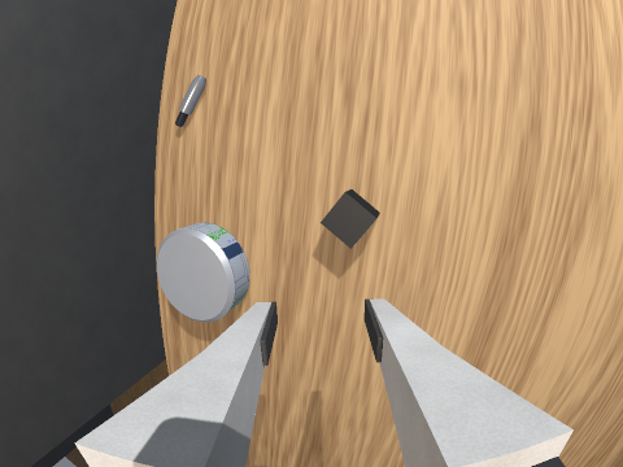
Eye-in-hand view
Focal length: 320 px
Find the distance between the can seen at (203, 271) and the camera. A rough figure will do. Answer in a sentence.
The range from the camera to the can seen at (203, 271) is 250 millimeters.

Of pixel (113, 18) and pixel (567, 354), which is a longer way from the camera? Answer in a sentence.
Of pixel (113, 18) and pixel (567, 354), the one farther from the camera is pixel (113, 18).

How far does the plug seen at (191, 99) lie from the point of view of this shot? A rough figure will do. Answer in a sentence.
The plug seen at (191, 99) appears at a camera distance of 248 millimeters.

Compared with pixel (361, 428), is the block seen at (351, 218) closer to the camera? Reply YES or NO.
YES

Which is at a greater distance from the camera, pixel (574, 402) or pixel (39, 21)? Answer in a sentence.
In terms of distance to the camera, between pixel (574, 402) and pixel (39, 21) the larger belongs to pixel (39, 21).

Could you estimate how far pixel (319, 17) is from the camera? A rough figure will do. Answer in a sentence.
The distance from the camera to pixel (319, 17) is 215 millimeters.

